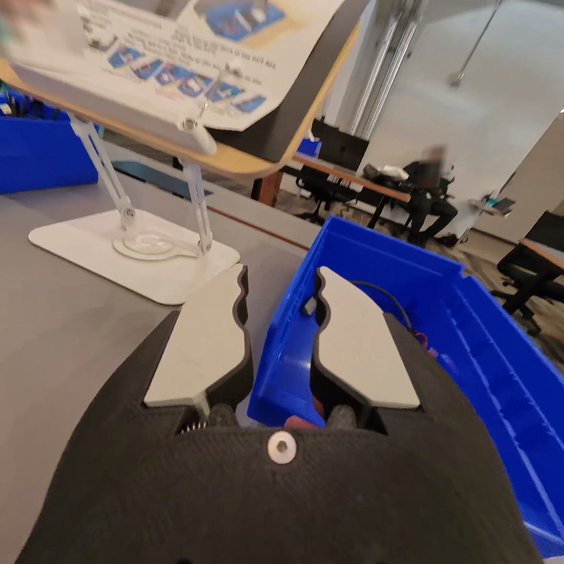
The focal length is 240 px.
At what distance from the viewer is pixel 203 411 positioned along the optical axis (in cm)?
6.4

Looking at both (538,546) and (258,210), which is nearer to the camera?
(538,546)

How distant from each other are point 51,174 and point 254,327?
0.431 m

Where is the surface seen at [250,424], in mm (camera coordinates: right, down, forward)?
(-25, 113, 187)

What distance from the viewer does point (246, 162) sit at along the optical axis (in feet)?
0.661

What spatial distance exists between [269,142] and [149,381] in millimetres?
204

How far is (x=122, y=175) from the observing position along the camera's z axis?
0.535 metres

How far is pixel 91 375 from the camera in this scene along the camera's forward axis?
0.185 meters

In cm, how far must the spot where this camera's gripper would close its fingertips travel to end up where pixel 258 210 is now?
49.6

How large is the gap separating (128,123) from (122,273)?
15.6cm

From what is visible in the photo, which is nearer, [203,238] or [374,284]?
[203,238]

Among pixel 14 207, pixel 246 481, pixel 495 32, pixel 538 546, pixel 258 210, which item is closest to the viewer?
pixel 246 481

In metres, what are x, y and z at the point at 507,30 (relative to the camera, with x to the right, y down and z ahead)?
(2.785, -3.105, 2.923)

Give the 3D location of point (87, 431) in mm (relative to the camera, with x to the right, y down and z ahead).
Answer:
(-46, 36, 56)

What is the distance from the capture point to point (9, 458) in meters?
0.137

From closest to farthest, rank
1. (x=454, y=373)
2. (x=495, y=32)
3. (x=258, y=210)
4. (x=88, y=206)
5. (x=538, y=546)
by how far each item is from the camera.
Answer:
(x=538, y=546)
(x=454, y=373)
(x=88, y=206)
(x=258, y=210)
(x=495, y=32)

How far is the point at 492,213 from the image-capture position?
11.123 feet

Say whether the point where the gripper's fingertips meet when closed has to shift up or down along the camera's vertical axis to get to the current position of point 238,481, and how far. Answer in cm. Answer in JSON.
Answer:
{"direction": "down", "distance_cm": 4.6}

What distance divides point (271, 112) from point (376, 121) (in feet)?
14.164

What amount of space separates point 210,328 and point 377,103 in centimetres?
456.4

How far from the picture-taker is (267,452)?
50mm

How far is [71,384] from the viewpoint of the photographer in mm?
176

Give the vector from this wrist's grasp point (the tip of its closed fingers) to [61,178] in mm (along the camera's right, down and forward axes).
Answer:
(-377, -169, 259)

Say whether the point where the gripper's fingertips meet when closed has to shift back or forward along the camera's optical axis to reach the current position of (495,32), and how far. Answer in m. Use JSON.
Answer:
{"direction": "forward", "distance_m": 2.815}

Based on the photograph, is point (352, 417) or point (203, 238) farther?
point (203, 238)

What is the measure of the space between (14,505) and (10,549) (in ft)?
0.061

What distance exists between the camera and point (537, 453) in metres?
0.168
